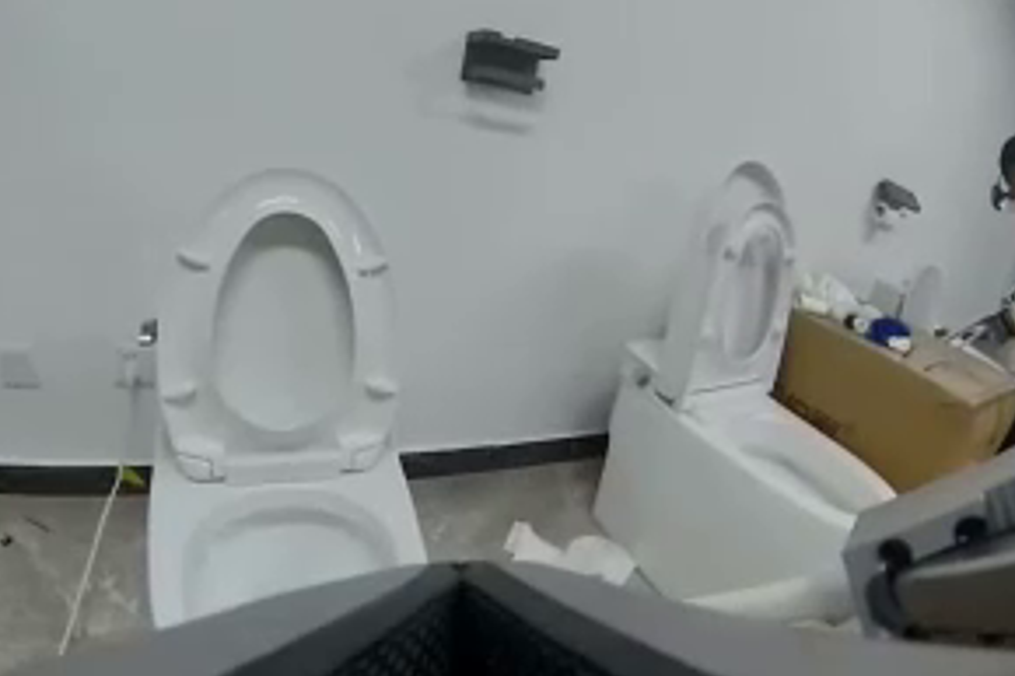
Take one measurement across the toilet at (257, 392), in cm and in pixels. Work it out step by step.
True size ~ 34.6 cm
Opposite edges: (154, 406), (393, 374)
Apparent size = sqrt((393 - 154)**2 + (406 - 374)**2) = 241 px
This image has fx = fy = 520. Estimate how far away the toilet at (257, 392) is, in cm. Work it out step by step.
Depth = focal length * true size / apparent size = 520 * 34.6 / 241 = 74.7 cm
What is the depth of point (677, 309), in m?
1.032
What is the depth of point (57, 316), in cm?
90.7
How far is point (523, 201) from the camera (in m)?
1.150
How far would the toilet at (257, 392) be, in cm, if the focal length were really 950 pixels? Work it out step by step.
Depth = focal length * true size / apparent size = 950 * 34.6 / 241 = 136.4 cm
